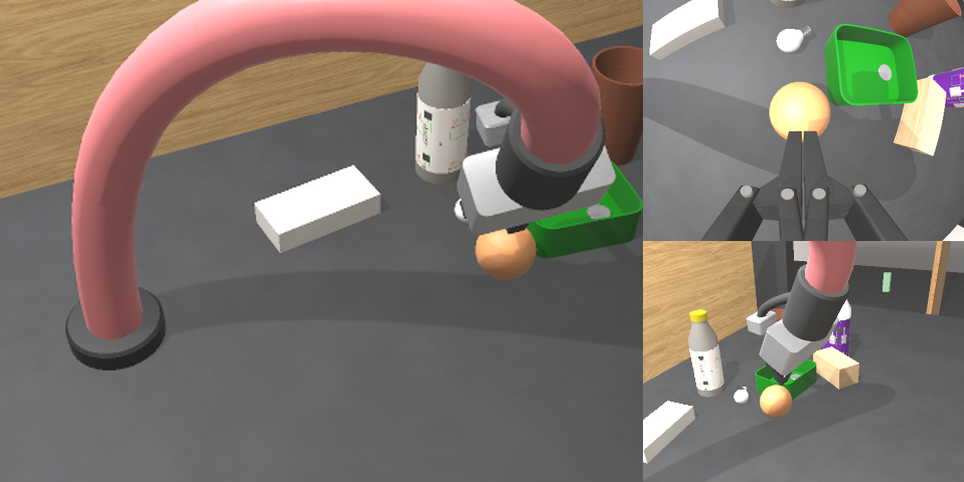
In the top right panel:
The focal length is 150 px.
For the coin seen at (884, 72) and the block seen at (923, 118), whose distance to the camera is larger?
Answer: I think the coin.
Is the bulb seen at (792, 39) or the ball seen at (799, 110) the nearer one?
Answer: The ball is nearer the lens.
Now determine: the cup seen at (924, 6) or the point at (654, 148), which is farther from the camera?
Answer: That's the point at (654, 148).
